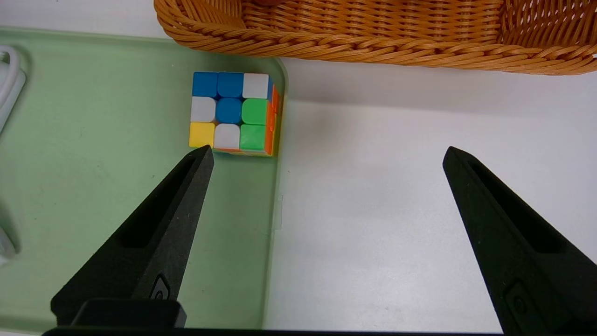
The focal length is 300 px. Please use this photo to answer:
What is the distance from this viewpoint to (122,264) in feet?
0.23

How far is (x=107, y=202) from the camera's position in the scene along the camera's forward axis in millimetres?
275

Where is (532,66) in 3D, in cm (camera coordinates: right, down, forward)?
(14.3, -6.5, 18.5)

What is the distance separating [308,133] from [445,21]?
154mm

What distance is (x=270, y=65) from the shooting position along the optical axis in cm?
27.6

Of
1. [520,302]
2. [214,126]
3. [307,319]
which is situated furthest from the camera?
[307,319]

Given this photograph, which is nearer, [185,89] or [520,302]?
[520,302]

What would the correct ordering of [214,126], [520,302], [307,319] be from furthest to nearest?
1. [307,319]
2. [214,126]
3. [520,302]

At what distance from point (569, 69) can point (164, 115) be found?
1.008ft

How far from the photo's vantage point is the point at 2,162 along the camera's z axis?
0.28 metres

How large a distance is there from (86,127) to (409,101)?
0.985 ft

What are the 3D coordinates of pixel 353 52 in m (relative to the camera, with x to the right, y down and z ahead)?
(0.033, -0.074, 0.188)

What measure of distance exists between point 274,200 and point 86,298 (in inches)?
8.31

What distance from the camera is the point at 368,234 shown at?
10.63 inches

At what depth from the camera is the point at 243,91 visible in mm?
218

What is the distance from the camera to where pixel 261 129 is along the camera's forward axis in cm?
21.6

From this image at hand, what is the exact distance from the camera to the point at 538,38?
0.22 metres

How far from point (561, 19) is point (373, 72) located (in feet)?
0.45

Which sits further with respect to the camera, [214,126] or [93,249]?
[93,249]

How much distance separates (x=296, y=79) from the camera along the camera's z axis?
0.925 feet

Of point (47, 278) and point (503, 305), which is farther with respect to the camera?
point (47, 278)

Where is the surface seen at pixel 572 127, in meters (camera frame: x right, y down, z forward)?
(0.249, -0.041, 0.276)

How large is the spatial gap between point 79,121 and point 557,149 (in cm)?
44.0
